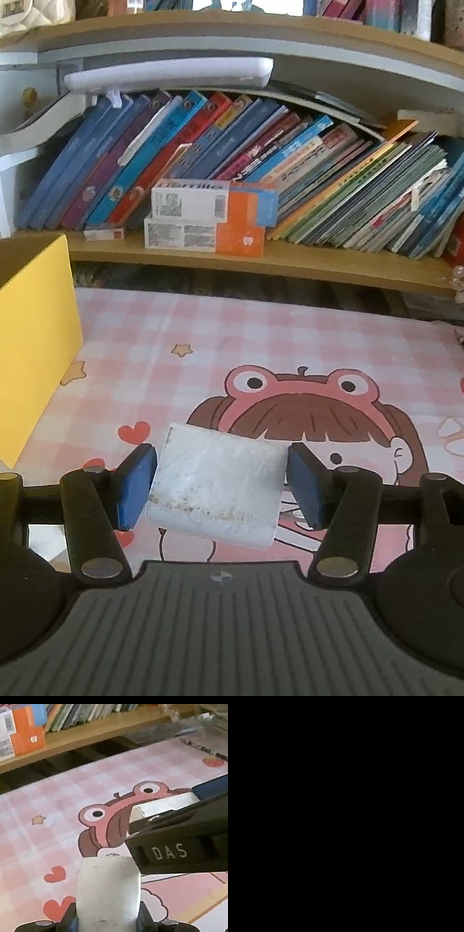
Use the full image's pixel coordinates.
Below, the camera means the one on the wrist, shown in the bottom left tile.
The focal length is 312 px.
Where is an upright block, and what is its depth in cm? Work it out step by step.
Location: (108, 918)
Edge pixels: (77, 917), (137, 919)
Size in the image = √((137 - 77)² + (919 - 917)²) = 60 px
Real size ≈ 2.4 cm
Distance from the camera = focal length × real size / size in the image = 312 × 2.4 / 60 = 12.5 cm
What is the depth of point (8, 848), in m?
0.367
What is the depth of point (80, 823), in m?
0.394
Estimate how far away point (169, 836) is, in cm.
11.2
